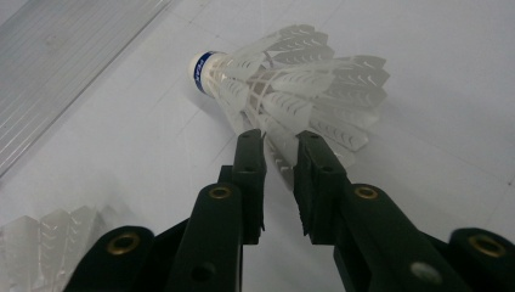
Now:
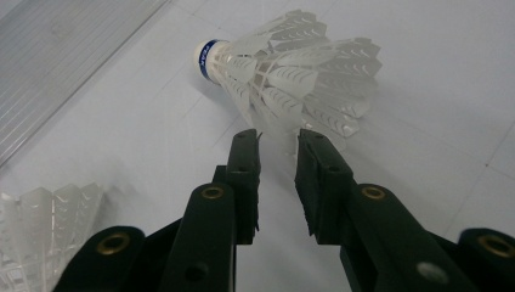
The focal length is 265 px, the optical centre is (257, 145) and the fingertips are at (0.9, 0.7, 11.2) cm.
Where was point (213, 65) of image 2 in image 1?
[208, 79]
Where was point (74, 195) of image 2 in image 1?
[63, 221]
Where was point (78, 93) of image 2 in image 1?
[72, 106]
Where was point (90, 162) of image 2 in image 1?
[84, 180]
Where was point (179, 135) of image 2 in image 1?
[175, 152]
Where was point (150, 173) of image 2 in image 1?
[145, 191]
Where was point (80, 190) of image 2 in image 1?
[70, 215]
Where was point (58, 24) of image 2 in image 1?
[53, 35]
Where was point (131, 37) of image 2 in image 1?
[127, 46]
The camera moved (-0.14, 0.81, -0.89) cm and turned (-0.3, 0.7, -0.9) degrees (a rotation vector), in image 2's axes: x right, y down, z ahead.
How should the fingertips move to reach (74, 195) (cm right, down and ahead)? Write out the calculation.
Same point in image 1: (63, 221)
Lens distortion: small
Corrected for the turn = (63, 221) rotated by (0.3, -0.7, 0.9) degrees = (57, 217)
Disparity in y = 217 - 195 = 22 px
Pixels from centre = 217 - 145 = 72 px
Depth = (focal length × move down - pixels from centre × move ahead) / disparity = (265 × 0.81 - 72 × (-0.89)) / 22 = (214.65 - (-64.08)) / 22 = 278.73 / 22 = 12.7 cm
Right of the camera = (x - centre x) × depth / focal length = (74 - 257) × 12.7 / 265 = -8.8 cm
Down from the camera = (y - centre y) × depth / focal length = (195 - 145) × 12.7 / 265 = 2.4 cm
From the fingertips = (right, down, depth) - fingertips = (-8.8, 2.4, 12.7) - (0.9, 0.7, 11.2) = (-9.7, 1.7, 1.5) cm
Is that point where the fingertips would close? no
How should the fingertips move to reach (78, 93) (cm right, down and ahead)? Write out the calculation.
Same point in image 1: (72, 106)
Lens distortion: small
Corrected for the turn = (72, 106) rotated by (0.3, -0.7, 0.9) degrees = (68, 101)
Disparity in x = 68 - 78 = -10 px
Pixels from centre = 68 - 257 = -189 px
Depth = (focal length × move right - pixels from centre × move ahead) / disparity = (265 × (-0.14) - (-189) × (-0.89)) / (-10) = (-37.1 - 168.21) / (-10) = -205.31 / (-10) = 20.5 cm
Right of the camera ≈ -14.0 cm
Down from the camera ≈ -4.1 cm
From the fingertips = (right, down, depth) - fingertips = (-14.0, -4.1, 20.5) - (0.9, 0.7, 11.2) = (-14.9, -4.8, 9.3) cm
Is that point where the fingertips would close? no
